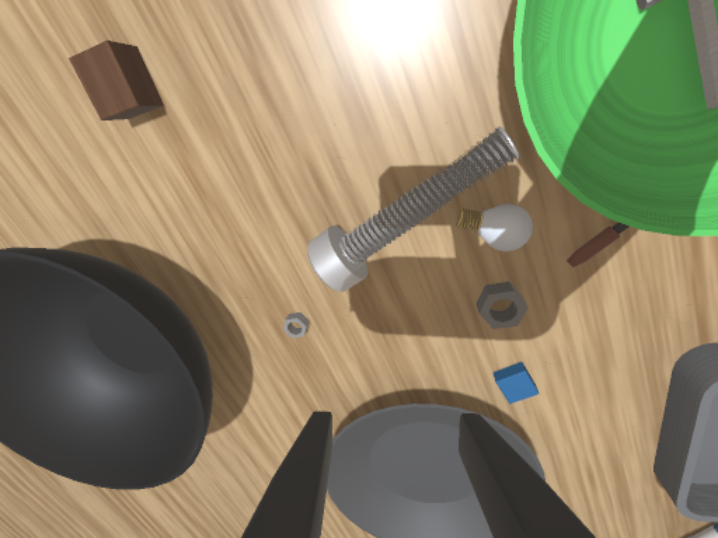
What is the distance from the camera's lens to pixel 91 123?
0.233 m

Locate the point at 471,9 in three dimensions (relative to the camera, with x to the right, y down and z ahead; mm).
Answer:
(56, -128, 181)

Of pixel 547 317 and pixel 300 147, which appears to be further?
pixel 547 317

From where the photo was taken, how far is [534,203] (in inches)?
8.44

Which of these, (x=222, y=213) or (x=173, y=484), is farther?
(x=173, y=484)

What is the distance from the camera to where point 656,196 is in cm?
17.8

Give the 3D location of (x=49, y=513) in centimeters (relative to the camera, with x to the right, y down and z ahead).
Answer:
(-37.1, 29.4, 44.0)

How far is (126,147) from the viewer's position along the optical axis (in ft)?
0.774

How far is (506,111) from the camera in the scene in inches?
7.75

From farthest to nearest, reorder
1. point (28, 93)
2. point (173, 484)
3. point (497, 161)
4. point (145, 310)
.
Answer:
point (173, 484) > point (28, 93) > point (145, 310) > point (497, 161)

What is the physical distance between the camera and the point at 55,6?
20.7 centimetres

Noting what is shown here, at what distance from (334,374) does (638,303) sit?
0.699 ft

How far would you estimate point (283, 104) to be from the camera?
0.211 meters

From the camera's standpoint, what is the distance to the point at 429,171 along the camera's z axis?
0.706ft

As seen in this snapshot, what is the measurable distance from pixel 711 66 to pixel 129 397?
0.437 metres

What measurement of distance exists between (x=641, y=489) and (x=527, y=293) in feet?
0.675

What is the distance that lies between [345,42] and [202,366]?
0.209m

